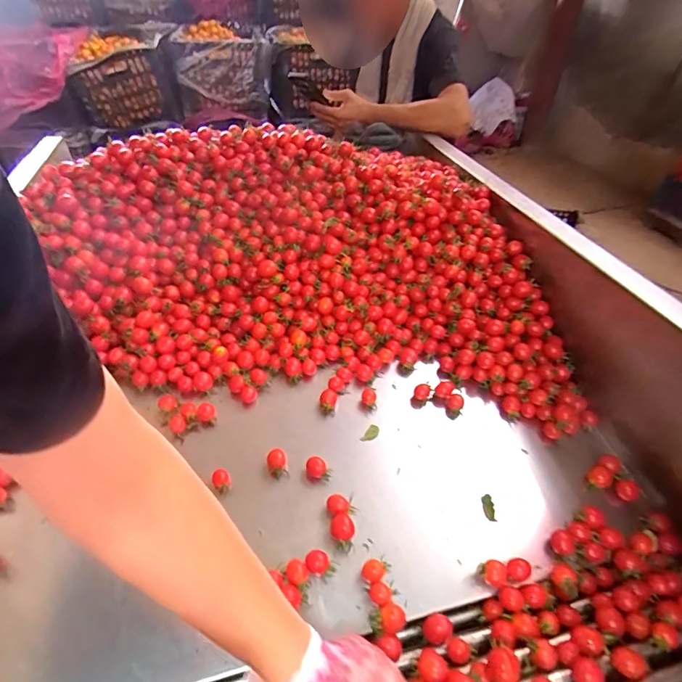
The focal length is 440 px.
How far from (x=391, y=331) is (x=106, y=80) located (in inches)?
62.27

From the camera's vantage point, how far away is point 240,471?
0.62 meters

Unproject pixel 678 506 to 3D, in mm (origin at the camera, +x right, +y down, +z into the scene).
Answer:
(441, 217, 579)

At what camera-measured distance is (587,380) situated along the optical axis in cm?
68.3

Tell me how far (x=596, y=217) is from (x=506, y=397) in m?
2.27

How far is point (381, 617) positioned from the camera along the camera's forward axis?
1.628 feet

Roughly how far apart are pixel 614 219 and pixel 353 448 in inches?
96.12

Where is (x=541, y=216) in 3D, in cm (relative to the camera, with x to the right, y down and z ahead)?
(35.3, -21.9, 77.8)

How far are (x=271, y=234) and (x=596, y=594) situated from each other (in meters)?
0.70

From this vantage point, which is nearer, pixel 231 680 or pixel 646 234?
pixel 231 680

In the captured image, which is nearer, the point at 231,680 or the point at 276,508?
the point at 231,680

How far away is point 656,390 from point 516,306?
0.24 meters

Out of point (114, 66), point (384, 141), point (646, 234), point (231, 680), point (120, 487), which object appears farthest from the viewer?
point (646, 234)

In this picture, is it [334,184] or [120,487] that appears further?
[334,184]

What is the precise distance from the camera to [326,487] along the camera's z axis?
611mm

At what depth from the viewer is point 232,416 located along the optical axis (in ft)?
2.26

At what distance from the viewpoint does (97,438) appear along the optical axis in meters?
0.29

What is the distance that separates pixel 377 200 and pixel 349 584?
2.081ft

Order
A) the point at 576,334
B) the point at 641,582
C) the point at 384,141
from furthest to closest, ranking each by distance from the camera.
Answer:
the point at 384,141 > the point at 576,334 > the point at 641,582

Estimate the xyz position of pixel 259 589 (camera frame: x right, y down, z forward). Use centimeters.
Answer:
(-6.3, 19.2, 34.3)

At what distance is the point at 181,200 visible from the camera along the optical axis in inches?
30.82

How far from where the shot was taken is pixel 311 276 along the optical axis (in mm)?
778

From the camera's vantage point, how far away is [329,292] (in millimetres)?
770
